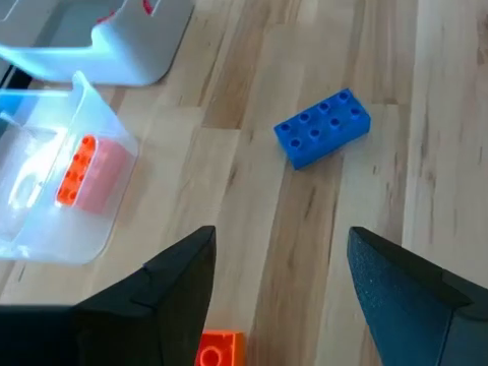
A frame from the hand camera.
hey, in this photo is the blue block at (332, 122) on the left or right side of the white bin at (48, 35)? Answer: right
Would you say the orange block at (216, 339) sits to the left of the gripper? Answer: Yes.
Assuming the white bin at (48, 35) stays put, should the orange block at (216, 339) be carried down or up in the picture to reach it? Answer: up
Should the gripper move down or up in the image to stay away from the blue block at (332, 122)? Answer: down
